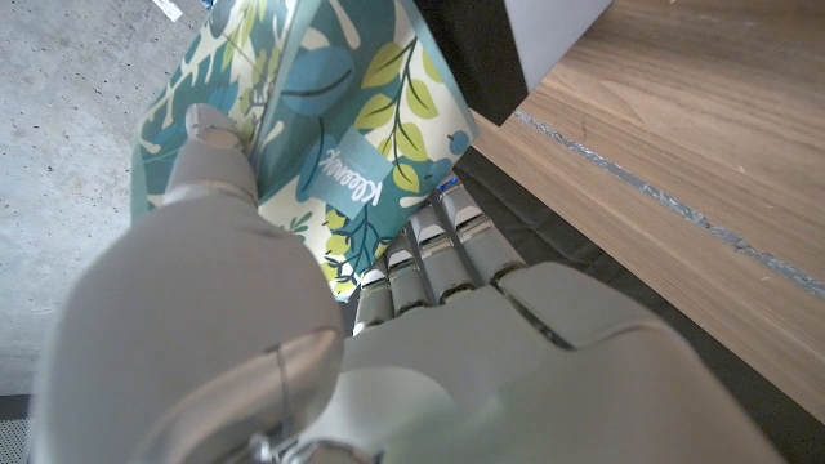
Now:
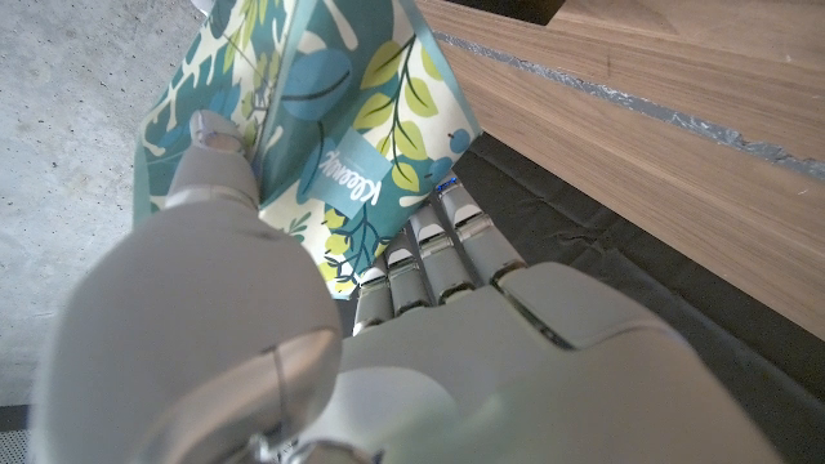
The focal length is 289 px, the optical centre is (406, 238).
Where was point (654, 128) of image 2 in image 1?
[628, 190]
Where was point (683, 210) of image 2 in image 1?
[661, 263]
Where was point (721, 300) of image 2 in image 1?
[697, 348]
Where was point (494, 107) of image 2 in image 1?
[484, 134]
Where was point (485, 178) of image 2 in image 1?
[476, 200]
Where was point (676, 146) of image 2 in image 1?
[649, 210]
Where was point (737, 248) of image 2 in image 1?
[711, 306]
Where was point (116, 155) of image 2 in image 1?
[111, 160]
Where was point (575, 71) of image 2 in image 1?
[554, 126]
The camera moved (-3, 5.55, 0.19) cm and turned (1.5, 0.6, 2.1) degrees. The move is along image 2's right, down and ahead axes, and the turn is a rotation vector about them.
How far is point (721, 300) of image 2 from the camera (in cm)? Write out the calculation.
Match in image 1: (697, 348)
Lens distortion: small, but non-square pixels can throw off triangulation
Depth ≈ 39.0 cm
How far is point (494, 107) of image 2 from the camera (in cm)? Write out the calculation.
Match in image 1: (484, 134)
Lens distortion: small, but non-square pixels can throw off triangulation
Depth ≈ 53.1 cm
